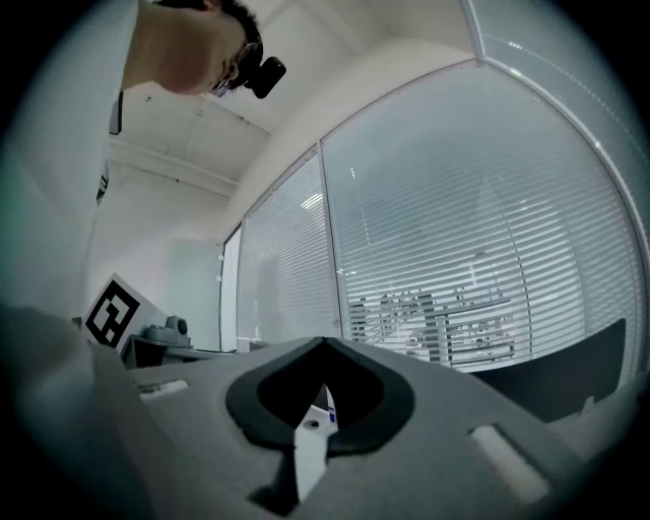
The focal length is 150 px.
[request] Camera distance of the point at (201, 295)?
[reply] In this image, the depth of the point at (201, 295) is roughly 1.705 m.
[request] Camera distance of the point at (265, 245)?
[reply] In this image, the depth of the point at (265, 245) is roughly 1.075 m.
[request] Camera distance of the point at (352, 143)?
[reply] In this image, the depth of the point at (352, 143) is roughly 0.682 m.
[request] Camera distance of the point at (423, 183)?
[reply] In this image, the depth of the point at (423, 183) is roughly 0.442 m.
